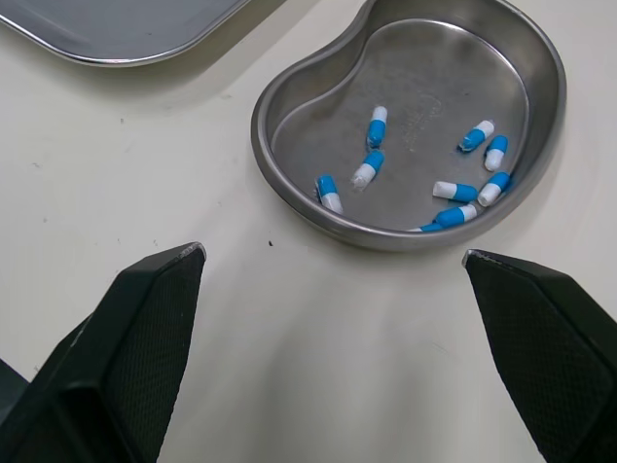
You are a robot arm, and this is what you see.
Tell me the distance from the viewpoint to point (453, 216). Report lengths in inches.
6.3 inches

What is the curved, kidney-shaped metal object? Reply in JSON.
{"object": "kidney dish"}

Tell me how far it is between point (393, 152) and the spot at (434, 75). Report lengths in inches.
2.4 inches

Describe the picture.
Several blue and white capsules lie in a kidney-shaped metal dish on a pale surface, with part of a metal tray at the top left and dark gripper fingers in the foreground.

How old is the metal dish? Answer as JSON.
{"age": null, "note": "can't tell from the photo"}

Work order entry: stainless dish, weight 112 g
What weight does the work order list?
The work order lists a weight of 112 g.

